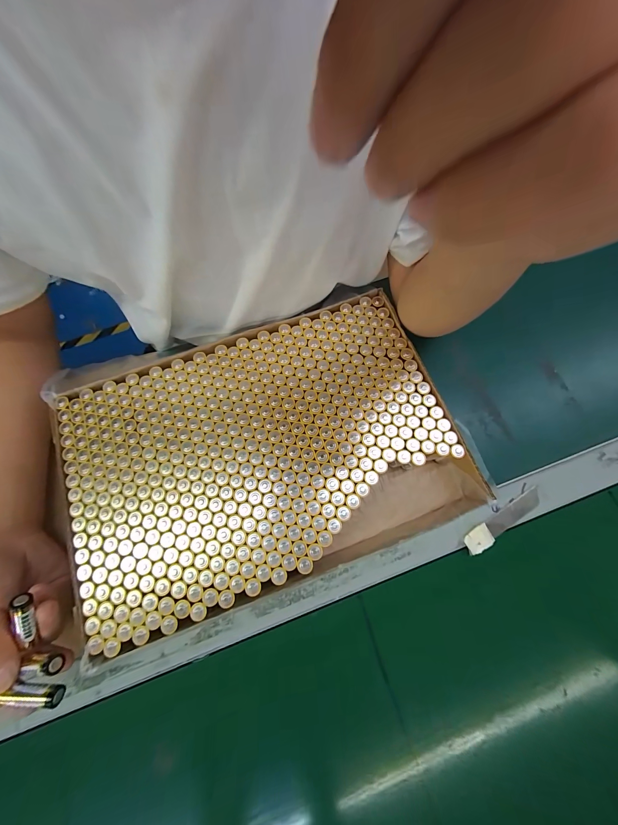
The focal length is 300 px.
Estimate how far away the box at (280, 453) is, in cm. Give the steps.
Opposite edges: (68, 552), (440, 398)
True size ≈ 42.6 cm
Size in pixels = sqrt((440 - 68)^2 + (552 - 398)^2) = 403 px
Distance from the camera = focal length * true size / size in pixels = 300 * 42.6 / 403 = 31.7 cm
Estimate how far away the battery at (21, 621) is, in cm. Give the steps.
Opposite edges: (18, 595), (28, 648)
True size ≈ 4.3 cm
Size in pixels = sqrt((28 - 18)^2 + (648 - 595)^2) = 54 px
Distance from the camera = focal length * true size / size in pixels = 300 * 4.3 / 54 = 23.9 cm
